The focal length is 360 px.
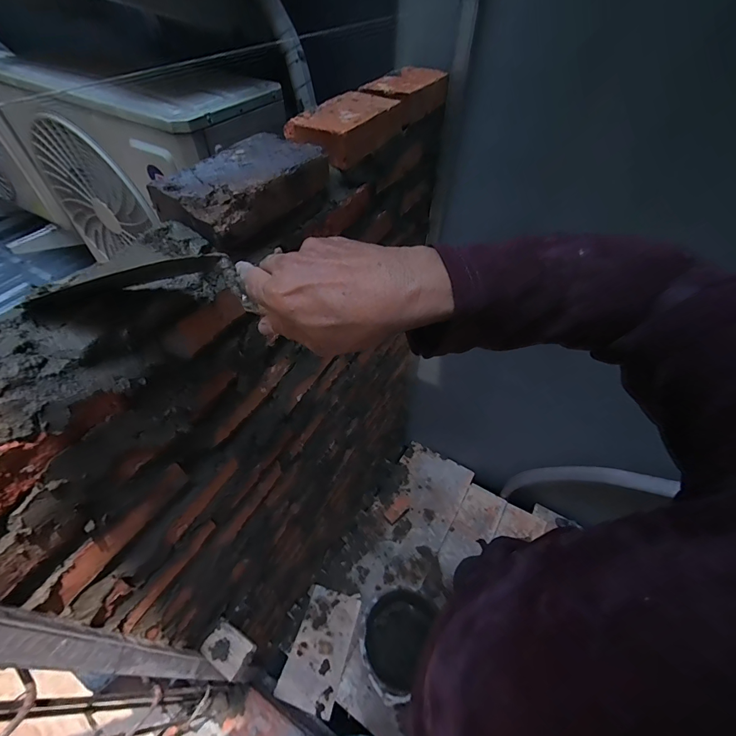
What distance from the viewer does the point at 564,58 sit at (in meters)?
0.427

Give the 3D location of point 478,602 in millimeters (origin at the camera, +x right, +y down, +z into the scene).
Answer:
(108, 230, 356)

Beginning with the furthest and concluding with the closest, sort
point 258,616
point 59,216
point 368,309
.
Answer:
point 59,216, point 258,616, point 368,309

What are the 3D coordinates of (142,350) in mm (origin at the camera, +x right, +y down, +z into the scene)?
(-200, -16, 321)

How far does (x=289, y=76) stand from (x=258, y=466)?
2.449 ft

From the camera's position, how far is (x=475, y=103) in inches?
24.56

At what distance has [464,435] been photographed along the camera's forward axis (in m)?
1.474

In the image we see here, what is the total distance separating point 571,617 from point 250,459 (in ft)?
1.496

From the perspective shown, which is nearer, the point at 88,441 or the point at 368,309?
the point at 368,309

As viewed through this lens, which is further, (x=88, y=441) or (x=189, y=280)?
(x=189, y=280)

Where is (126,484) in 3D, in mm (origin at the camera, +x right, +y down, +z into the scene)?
(-238, 115, 358)

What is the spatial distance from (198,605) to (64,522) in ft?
1.248

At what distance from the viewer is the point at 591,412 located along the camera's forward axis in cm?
103.5

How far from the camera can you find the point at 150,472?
38.3cm

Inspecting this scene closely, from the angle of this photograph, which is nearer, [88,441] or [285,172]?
[88,441]

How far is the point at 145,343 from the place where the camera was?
32.2cm

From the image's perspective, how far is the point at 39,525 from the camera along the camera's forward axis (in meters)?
0.291

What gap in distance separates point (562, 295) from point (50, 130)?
3.435 feet

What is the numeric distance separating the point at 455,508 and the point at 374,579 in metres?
0.404

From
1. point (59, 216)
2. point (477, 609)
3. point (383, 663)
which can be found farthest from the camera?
point (59, 216)

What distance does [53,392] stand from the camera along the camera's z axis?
0.270 meters

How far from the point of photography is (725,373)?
233 millimetres

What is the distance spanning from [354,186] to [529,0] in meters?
0.319
